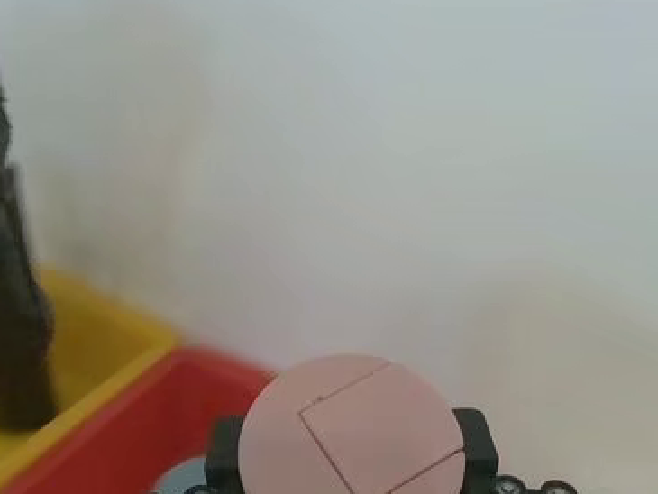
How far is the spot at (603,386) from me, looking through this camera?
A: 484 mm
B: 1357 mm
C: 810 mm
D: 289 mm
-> D
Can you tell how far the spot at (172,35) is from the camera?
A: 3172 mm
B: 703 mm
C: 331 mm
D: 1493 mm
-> C
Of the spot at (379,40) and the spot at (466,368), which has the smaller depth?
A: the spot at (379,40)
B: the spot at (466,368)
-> A
